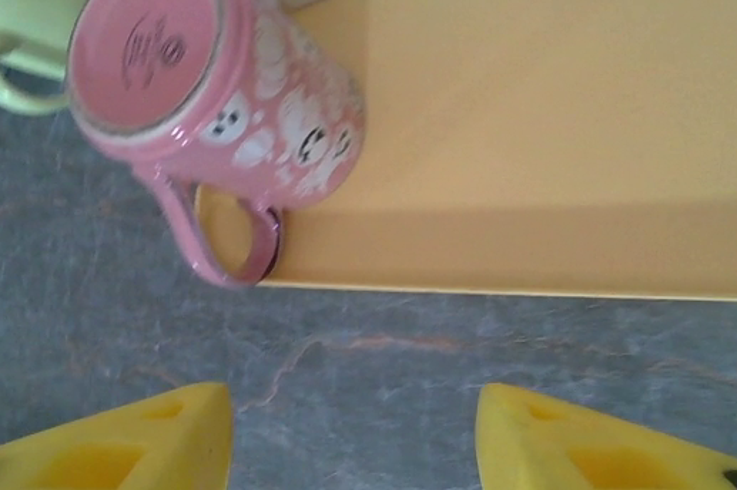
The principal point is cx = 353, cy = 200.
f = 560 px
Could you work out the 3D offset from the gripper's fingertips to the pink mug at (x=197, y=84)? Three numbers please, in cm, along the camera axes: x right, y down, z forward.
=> (-5.4, -7.5, 9.6)
